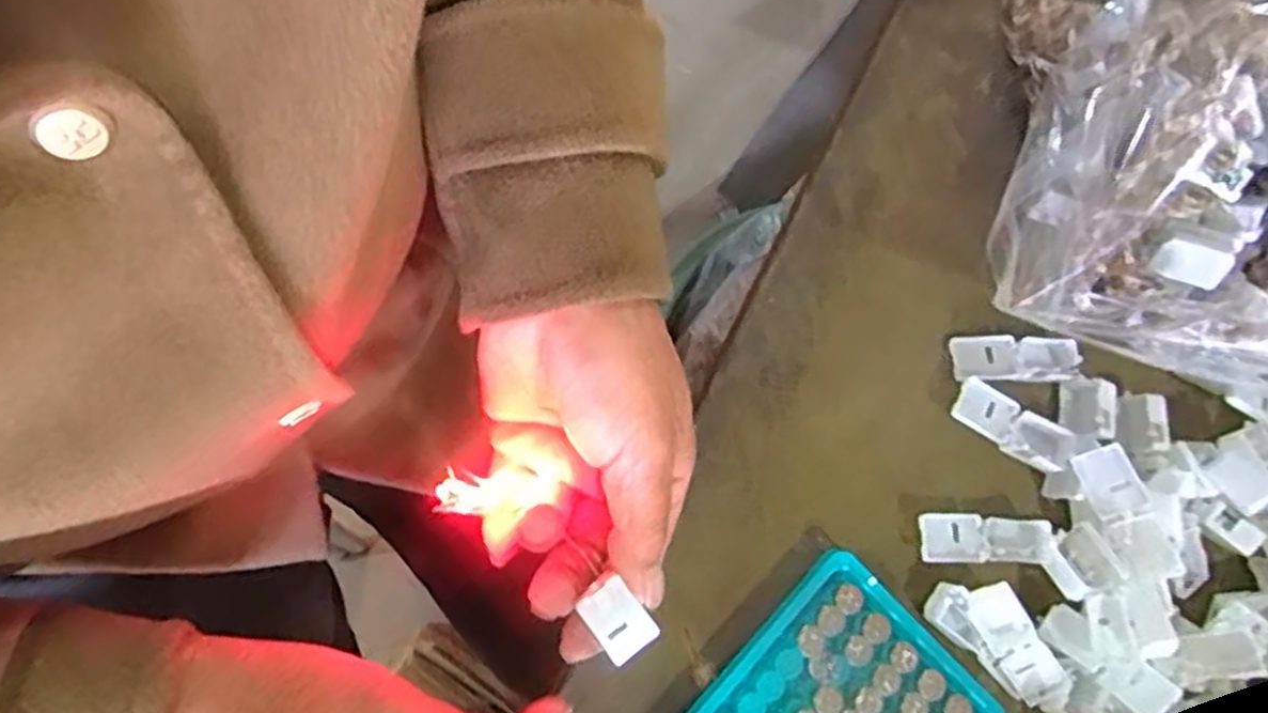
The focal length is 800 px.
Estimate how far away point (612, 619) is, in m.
0.27
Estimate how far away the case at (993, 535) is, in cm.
33.3
